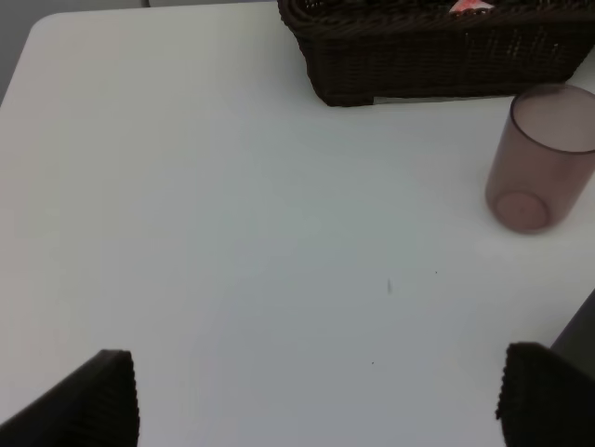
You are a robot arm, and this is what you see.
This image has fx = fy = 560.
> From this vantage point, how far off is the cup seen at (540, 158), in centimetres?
39.2 cm.
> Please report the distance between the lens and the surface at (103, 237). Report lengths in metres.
0.471 m.
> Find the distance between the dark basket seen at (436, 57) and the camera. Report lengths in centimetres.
50.6 cm.
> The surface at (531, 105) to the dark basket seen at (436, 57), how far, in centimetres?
11.7 cm.
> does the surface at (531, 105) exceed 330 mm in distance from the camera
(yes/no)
Yes.
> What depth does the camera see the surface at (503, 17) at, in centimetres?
46.3 cm.
